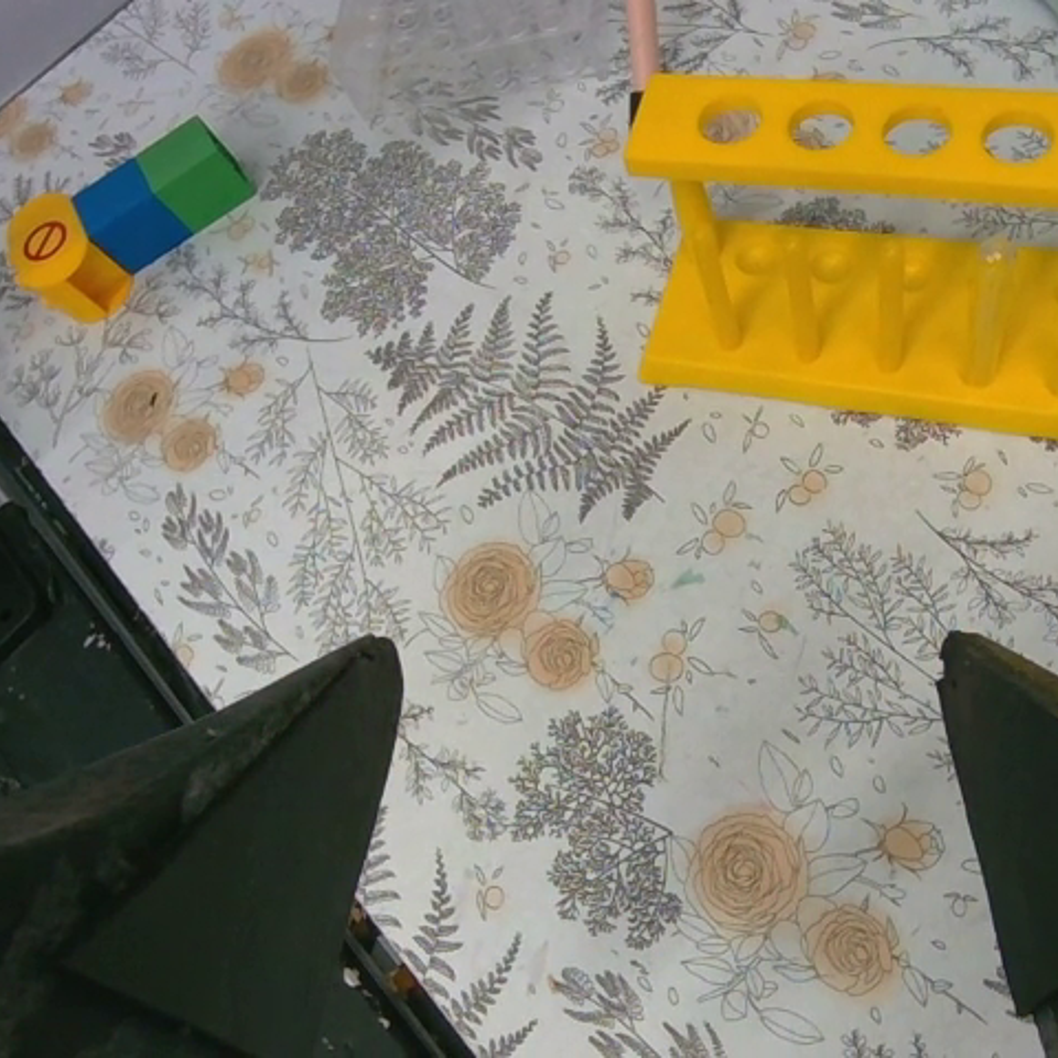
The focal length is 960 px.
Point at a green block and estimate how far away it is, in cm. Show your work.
Position in the image: (192, 170)
Edges: (159, 199), (227, 153)
Size in pixels = √((227 - 159)² + (199 - 153)²) = 82 px
Actual size ≈ 4.0 cm
Distance = focal length × actual size / size in pixels = 960 × 4.0 / 82 = 46.8 cm
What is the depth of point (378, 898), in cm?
34.5
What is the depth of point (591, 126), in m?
0.459
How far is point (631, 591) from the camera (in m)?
0.368
